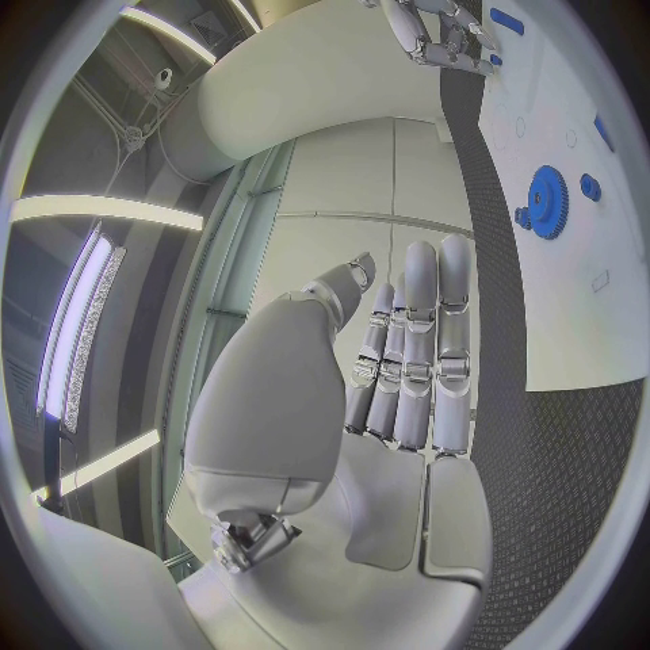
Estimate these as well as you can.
whats closer to the camera point [387, 134] or point [297, 164] Answer: point [387, 134]
What's the depth to point [217, 186], in feet? Number only. Answer: 4.9
What's the camera depth reading for point [290, 165], in feet? Number only. Answer: 4.8
Distance, point [290, 165] to point [217, 186], in feet? Number only. Answer: 2.6
I want to know how far point [312, 262] is from point [297, 164]. (Unit: feet) Number only. Answer: 3.0
